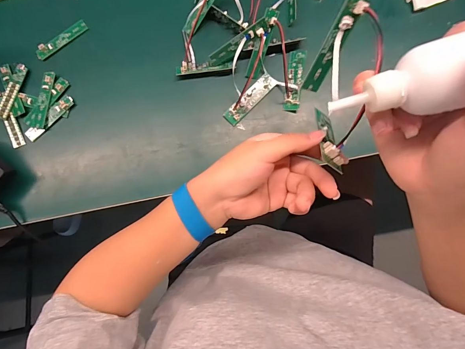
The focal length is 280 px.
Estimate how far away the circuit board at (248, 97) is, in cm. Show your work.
Opposite edges: (272, 77), (227, 121)
Physical span ≈ 8.6 cm
Span in pixels = sqrt((272 - 227)^2 + (121 - 77)^2) = 63 px
Depth = focal length * physical span / span in pixels = 280 * 8.6 / 63 = 38.2 cm
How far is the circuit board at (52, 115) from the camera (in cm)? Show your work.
Opposite edges: (28, 139), (73, 99)
Physical span ≈ 8.8 cm
Span in pixels = sqrt((73 - 28)^2 + (139 - 99)^2) = 60 px
Depth = focal length * physical span / span in pixels = 280 * 8.8 / 60 = 41.1 cm
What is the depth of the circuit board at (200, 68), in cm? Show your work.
Opposite edges: (176, 70), (232, 65)
Physical span ≈ 7.8 cm
Span in pixels = sqrt((232 - 176)^2 + (70 - 65)^2) = 56 px
Depth = focal length * physical span / span in pixels = 280 * 7.8 / 56 = 39.0 cm
